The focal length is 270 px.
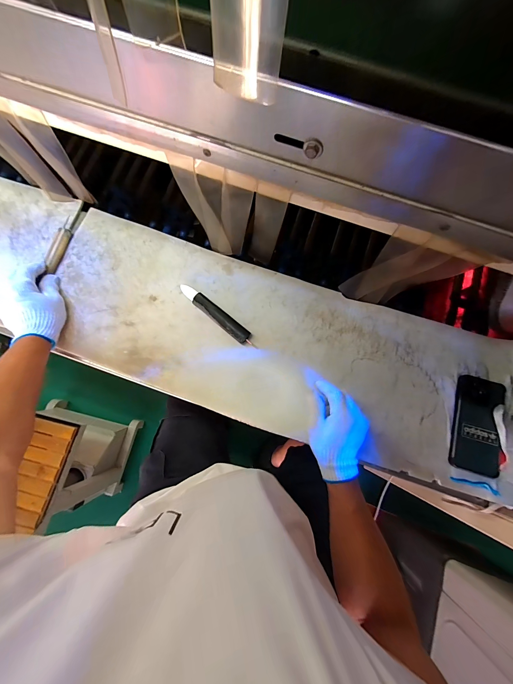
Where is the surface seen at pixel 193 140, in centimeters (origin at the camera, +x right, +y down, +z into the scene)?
(-7.9, -25.0, 33.6)

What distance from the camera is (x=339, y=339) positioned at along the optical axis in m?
0.54

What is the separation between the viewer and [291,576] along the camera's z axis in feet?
0.76

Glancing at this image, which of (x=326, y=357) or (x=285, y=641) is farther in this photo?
(x=326, y=357)

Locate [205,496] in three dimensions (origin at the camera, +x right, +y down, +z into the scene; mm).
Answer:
(-61, 185, 325)

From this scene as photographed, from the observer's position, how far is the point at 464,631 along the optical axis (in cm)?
56.6

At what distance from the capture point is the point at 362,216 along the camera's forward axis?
0.36 m

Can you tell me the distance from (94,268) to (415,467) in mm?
719

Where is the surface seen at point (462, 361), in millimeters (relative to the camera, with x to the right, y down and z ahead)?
(397, 38, 523)

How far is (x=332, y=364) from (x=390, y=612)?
0.36 meters

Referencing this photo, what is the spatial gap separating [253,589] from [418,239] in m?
0.42

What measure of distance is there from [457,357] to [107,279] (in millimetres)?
712

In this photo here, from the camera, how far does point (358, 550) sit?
41.3 cm

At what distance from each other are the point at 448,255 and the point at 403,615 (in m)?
0.49

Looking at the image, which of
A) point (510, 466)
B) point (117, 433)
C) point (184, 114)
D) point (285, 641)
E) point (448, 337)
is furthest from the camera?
point (117, 433)

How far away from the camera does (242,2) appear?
0.20m

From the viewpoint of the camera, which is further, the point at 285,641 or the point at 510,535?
the point at 510,535

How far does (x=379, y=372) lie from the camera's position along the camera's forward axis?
522 millimetres

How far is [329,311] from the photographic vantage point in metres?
0.55

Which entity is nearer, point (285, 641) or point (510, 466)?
point (285, 641)

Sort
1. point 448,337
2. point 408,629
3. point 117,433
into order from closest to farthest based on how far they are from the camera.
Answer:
point 408,629 < point 448,337 < point 117,433

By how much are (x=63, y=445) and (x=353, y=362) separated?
756 millimetres

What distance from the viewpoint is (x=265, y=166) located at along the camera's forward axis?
13.37 inches
